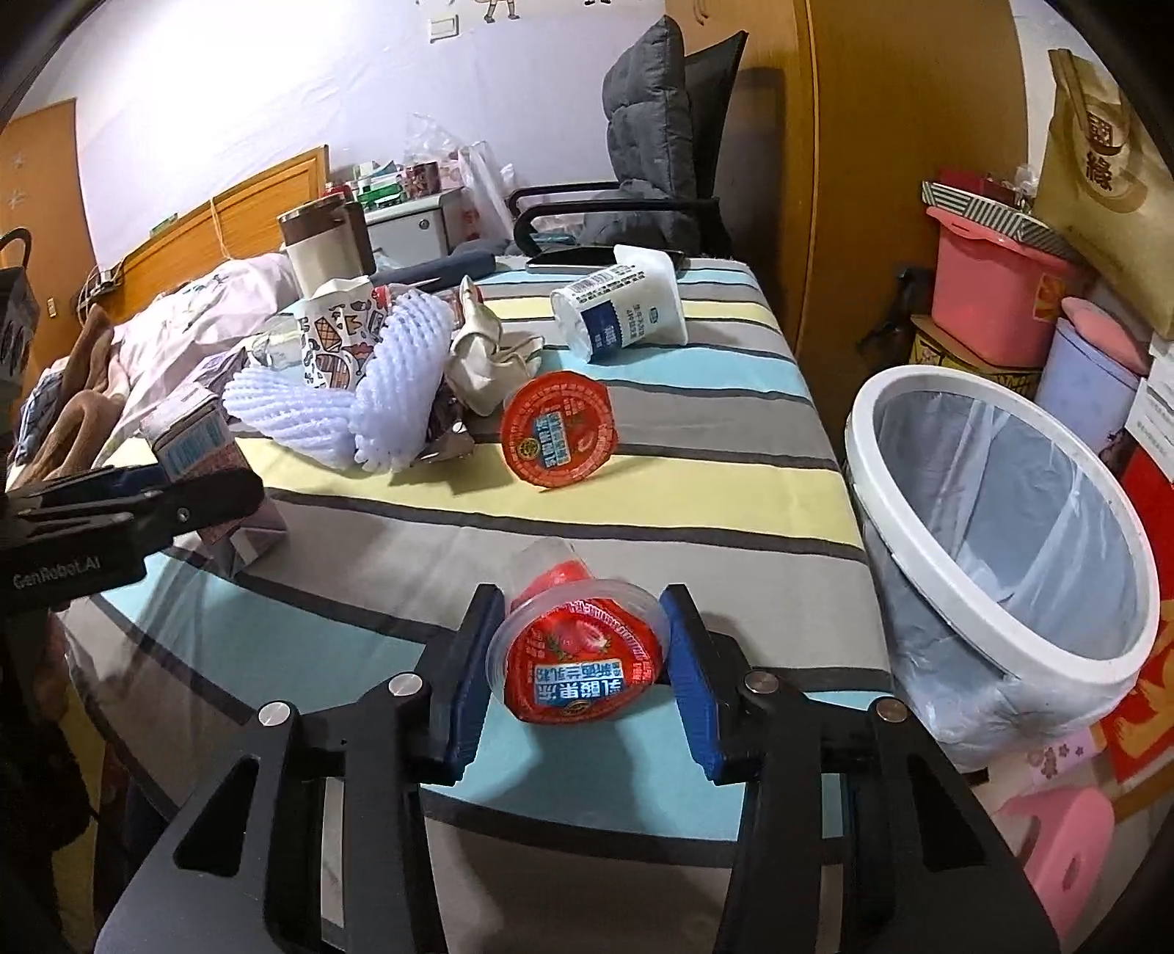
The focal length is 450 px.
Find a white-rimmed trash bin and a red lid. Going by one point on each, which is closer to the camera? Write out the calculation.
White-rimmed trash bin: at (960, 511), depth ≈ 25.8 cm
Red lid: at (560, 435), depth ≈ 17.0 cm
Comparison: 17.0 < 25.8
Closer: red lid
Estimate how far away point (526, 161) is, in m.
1.042
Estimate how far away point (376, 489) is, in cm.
18.8
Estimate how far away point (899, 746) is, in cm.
5.2
